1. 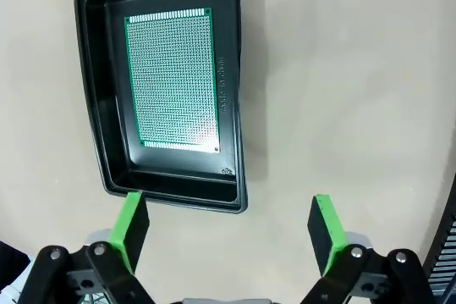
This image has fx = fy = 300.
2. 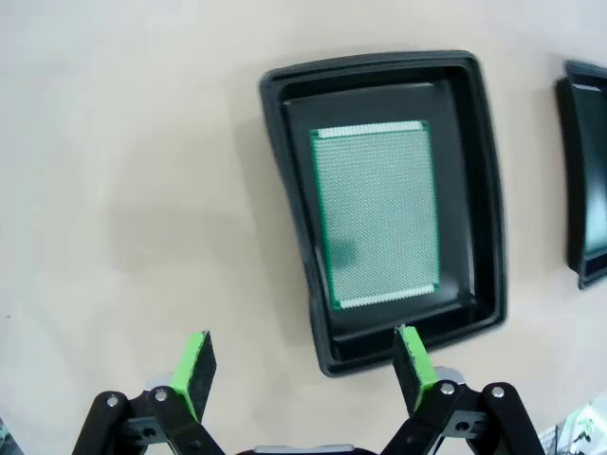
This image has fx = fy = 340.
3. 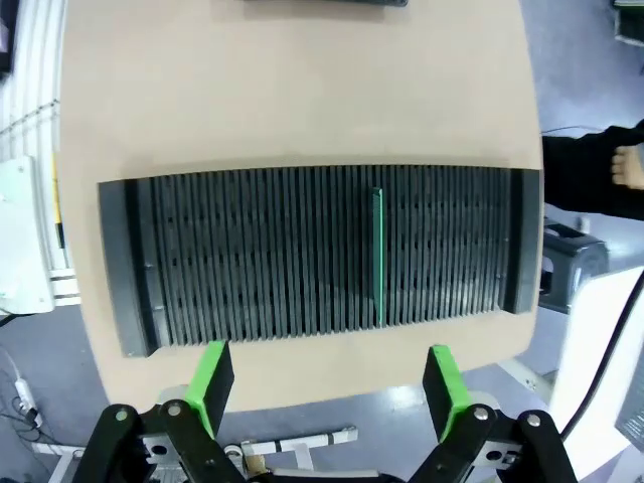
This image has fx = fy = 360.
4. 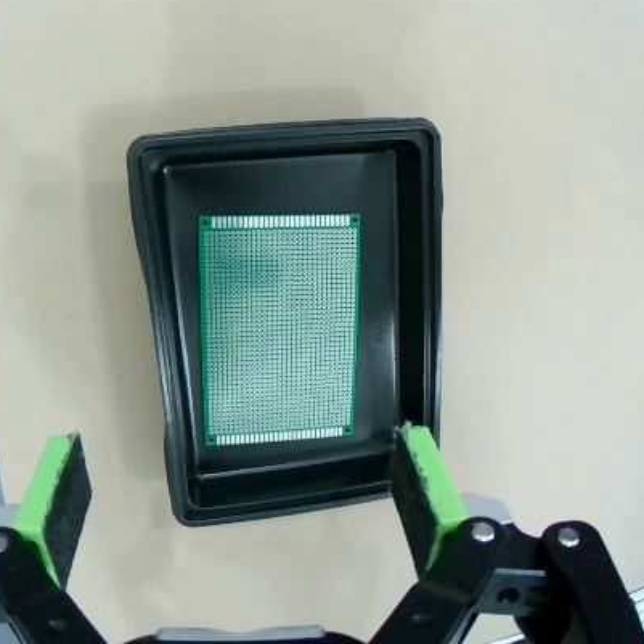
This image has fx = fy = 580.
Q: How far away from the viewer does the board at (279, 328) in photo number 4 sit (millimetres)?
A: roughly 284 millimeters
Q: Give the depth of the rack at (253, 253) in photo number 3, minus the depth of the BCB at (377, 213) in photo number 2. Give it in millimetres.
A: 133 millimeters
